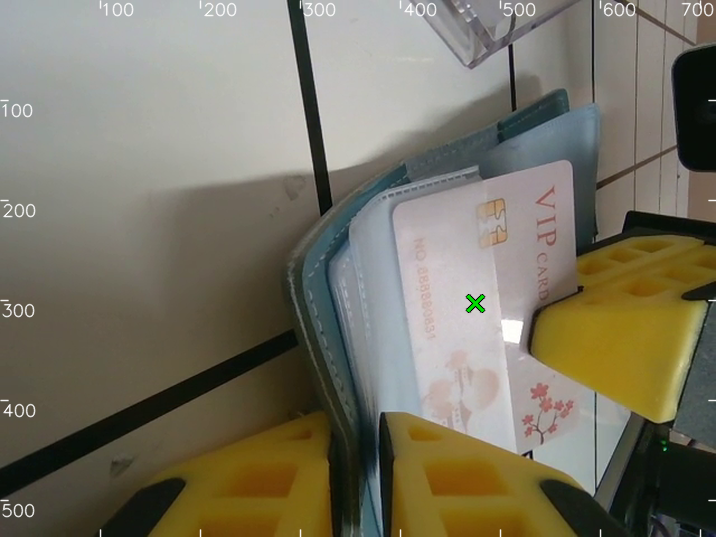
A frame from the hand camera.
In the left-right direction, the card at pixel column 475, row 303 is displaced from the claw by 3.0 centimeters right.
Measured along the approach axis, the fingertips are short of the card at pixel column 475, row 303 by 3.1 centimeters.
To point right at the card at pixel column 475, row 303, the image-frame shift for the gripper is up.
